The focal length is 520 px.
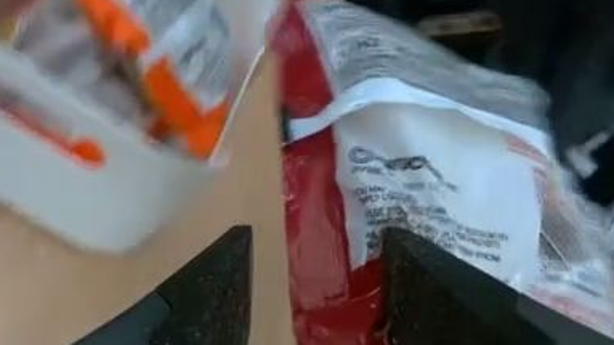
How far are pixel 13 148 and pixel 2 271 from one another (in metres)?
0.052

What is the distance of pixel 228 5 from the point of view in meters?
0.318

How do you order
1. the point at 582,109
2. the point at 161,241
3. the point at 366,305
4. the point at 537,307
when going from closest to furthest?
1. the point at 537,307
2. the point at 366,305
3. the point at 582,109
4. the point at 161,241

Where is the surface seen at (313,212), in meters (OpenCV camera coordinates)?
(0.001, 0.008, 0.111)

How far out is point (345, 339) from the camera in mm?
108

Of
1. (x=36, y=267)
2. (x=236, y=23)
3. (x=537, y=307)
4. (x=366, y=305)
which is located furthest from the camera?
(x=236, y=23)

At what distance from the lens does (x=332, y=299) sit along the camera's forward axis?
0.356 feet

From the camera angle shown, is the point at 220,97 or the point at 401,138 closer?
the point at 401,138

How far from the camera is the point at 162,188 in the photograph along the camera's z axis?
0.195 metres

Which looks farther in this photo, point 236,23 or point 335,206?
point 236,23

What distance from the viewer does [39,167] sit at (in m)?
0.195

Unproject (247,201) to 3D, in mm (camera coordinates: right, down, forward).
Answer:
(-37, 17, 319)

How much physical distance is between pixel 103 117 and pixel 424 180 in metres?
0.114

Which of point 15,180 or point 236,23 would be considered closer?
point 15,180

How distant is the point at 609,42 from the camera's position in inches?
7.05

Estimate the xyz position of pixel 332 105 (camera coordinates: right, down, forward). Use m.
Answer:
(0.005, -0.015, 0.112)

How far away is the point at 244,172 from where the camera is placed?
0.333 metres

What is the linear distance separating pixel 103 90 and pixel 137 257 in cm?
8.0

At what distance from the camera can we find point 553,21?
0.637ft

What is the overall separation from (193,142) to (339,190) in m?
0.143

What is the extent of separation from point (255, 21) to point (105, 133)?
0.169 meters

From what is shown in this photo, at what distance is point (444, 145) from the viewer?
115 mm

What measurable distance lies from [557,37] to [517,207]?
99 millimetres
